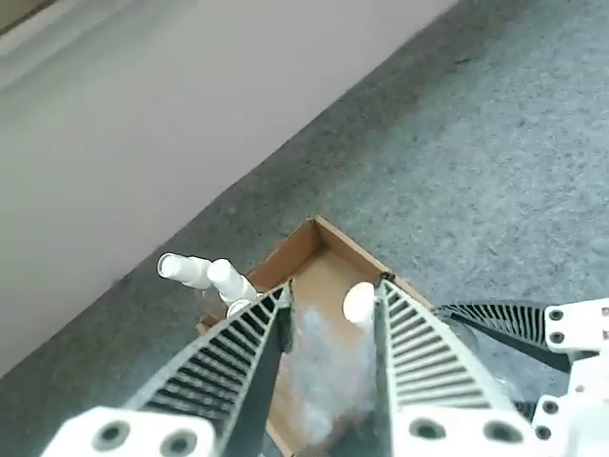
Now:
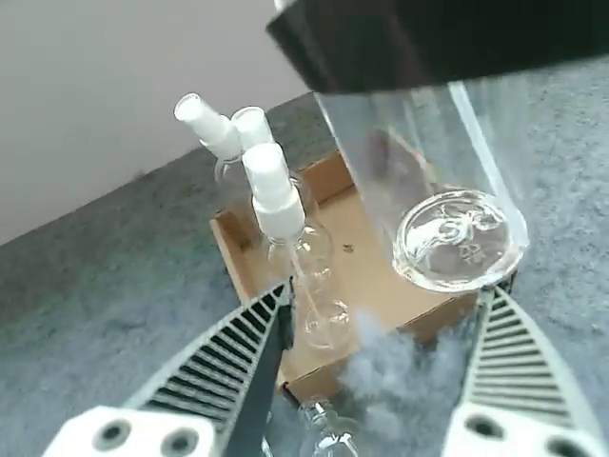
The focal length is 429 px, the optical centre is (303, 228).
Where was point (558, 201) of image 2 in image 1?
[462, 248]
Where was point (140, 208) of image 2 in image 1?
[125, 314]
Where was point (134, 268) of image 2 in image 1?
[137, 375]
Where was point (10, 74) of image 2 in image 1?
out of view
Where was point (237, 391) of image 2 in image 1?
on the gripper
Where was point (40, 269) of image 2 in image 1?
[50, 393]
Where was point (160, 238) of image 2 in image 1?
[152, 341]
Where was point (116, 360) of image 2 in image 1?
out of view
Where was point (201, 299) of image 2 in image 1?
hidden
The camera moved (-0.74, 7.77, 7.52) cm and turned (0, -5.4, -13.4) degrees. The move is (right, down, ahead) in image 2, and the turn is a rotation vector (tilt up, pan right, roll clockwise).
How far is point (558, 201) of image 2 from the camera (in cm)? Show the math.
In image 1: (462, 248)
Lens distortion: small
Without the rotation = (462, 248) rotated by (0, 5.4, 13.4) degrees = (500, 291)
Disparity in y = 291 − 201 = 90 px
Pixels from centre = 291 − 228 = 63 px
Depth = (focal length × move down − pixels from centre × move ahead) / disparity = (429 × 7.77 − 63 × 7.52) / 90 = (3333.33 − 473.76) / 90 = 2859.57 / 90 = 31.8 cm
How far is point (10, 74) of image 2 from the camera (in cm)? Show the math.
In image 1: out of view, so can't triangulate
Depth ≈ 40.2 cm
